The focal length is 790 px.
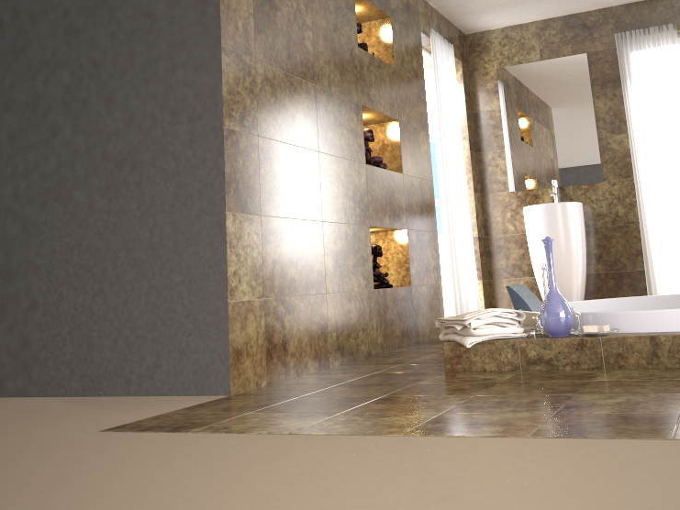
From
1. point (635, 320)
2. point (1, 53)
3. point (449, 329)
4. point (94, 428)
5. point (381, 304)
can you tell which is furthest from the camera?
point (381, 304)

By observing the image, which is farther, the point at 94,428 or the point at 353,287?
the point at 353,287

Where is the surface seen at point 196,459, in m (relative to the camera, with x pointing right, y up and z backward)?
(-0.35, -0.49, -2.07)

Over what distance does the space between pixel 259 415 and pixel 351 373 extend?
1.07 metres

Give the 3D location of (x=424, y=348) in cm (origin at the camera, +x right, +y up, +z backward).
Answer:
(50, -53, -482)

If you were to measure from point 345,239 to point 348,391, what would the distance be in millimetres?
1295

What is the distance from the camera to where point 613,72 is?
6.23 meters

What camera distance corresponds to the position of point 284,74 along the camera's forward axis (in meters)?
3.79

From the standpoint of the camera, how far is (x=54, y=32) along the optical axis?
12.3 ft

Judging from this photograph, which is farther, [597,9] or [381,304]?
[597,9]

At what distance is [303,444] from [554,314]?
1539 millimetres

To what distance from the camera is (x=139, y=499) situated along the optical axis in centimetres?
171

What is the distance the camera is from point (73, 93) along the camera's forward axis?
12.0 feet

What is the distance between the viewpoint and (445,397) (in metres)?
2.78

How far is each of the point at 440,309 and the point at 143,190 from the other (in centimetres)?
267

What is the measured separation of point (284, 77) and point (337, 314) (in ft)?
4.02

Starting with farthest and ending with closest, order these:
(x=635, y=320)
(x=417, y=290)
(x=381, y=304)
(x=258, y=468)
1. (x=417, y=290)
2. (x=381, y=304)
3. (x=635, y=320)
4. (x=258, y=468)

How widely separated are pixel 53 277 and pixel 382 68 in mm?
2367

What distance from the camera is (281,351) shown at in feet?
11.9

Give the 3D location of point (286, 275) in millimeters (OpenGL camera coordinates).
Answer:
(-241, -87, -3698)

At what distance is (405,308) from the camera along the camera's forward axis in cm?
497

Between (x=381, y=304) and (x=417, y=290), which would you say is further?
(x=417, y=290)

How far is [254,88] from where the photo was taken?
3.53 metres
